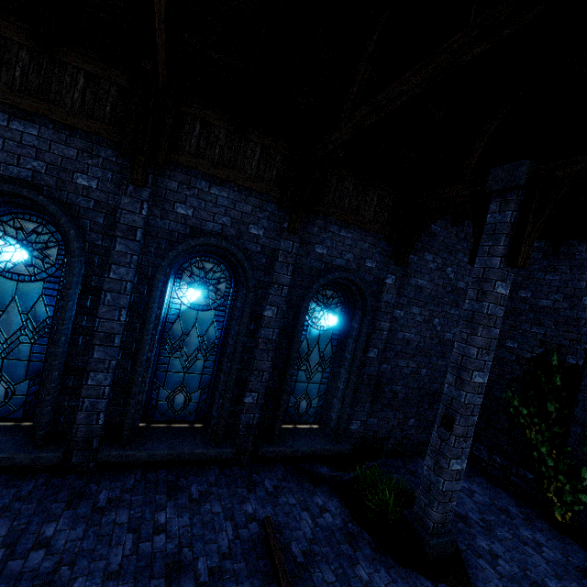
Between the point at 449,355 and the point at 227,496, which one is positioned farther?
the point at 449,355

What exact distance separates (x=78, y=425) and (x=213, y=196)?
4815 millimetres

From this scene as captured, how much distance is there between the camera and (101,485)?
5.19 metres

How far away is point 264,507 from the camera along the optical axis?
18.2 ft

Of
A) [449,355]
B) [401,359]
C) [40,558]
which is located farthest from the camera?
[449,355]

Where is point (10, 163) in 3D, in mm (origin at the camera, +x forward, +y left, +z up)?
(4504, 4342, 1992)

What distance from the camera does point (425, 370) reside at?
848 cm

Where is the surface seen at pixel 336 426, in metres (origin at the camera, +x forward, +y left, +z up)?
(7.39, -1.07, -3.36)

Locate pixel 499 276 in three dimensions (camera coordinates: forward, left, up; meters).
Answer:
(4.96, -3.48, 0.29)

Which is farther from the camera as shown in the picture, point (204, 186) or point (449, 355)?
point (449, 355)

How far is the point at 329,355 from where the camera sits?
7.63 metres

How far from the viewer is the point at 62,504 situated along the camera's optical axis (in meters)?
4.66

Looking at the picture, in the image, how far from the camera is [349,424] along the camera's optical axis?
7668 millimetres

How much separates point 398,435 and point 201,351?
239 inches

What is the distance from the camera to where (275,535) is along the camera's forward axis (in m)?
4.85

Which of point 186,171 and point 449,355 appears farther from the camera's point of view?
point 449,355

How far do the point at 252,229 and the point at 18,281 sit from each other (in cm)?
414

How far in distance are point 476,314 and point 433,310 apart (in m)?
3.28

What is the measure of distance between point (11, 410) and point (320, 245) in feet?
21.7

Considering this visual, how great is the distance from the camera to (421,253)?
7891 millimetres

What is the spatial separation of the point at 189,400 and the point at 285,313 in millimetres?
2818

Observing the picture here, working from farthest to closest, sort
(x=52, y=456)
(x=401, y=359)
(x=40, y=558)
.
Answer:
(x=401, y=359)
(x=52, y=456)
(x=40, y=558)

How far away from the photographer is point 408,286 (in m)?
7.86
